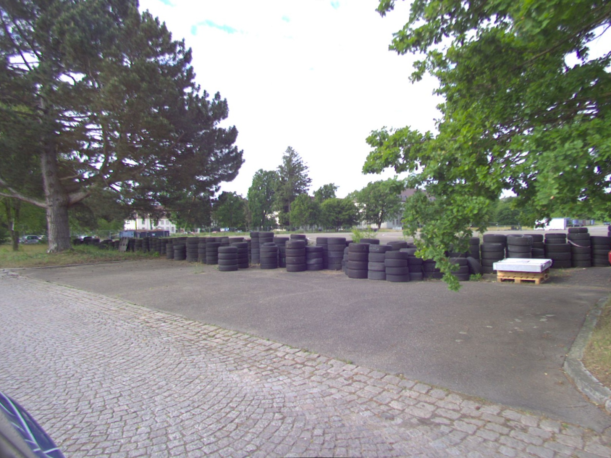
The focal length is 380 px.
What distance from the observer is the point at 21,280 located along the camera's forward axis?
14.5 metres

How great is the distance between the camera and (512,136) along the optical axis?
15.1 feet

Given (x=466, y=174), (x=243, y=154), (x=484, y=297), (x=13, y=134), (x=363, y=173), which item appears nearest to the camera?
(x=466, y=174)

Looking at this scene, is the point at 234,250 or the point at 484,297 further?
the point at 234,250

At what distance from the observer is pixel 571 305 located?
6807mm

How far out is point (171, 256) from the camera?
2105cm

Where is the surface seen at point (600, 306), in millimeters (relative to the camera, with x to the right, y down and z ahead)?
(4853, 1237, 6052)

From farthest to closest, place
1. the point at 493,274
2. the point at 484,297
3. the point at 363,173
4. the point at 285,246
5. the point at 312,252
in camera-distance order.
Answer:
the point at 285,246 → the point at 312,252 → the point at 493,274 → the point at 484,297 → the point at 363,173

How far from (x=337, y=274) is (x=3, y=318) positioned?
8644mm

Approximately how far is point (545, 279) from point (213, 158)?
54.7ft

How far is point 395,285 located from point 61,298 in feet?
28.4

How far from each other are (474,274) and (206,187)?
1480 cm

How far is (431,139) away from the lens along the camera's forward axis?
5560 mm

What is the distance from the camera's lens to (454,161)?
5112 millimetres

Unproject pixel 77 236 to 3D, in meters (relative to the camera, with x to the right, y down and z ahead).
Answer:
(-19.68, 0.59, 33.85)

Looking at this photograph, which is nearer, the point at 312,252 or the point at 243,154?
the point at 312,252

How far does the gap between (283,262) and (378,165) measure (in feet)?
29.2

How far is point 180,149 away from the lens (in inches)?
941

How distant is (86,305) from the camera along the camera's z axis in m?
8.76

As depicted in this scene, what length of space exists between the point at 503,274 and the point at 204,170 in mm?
13807

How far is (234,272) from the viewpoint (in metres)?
13.3

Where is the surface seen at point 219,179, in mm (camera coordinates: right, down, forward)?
(-4958, -2749, 22138)

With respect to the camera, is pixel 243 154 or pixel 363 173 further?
pixel 243 154
